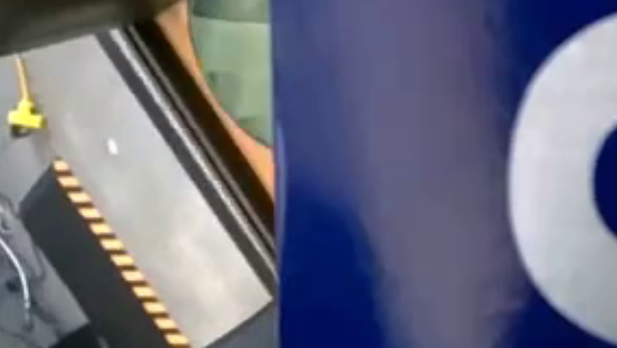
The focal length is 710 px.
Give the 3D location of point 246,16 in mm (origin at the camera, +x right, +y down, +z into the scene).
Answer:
(-24, -63, 282)

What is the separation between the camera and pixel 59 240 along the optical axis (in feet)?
8.85

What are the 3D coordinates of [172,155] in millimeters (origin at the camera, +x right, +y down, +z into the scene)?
(-371, -57, 2063)

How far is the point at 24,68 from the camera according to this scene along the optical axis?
2365 mm

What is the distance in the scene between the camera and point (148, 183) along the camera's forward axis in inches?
86.54

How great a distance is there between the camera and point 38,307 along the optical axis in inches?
118.47

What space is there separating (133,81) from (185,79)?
5.081ft

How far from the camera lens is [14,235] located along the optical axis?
292.0 cm

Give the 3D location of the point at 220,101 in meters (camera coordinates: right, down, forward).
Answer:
(-0.033, -0.029, 0.283)

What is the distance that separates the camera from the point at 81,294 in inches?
108.56

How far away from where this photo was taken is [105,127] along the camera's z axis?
7.274ft

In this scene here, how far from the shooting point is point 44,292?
2962mm

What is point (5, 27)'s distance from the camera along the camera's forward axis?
1.221 feet
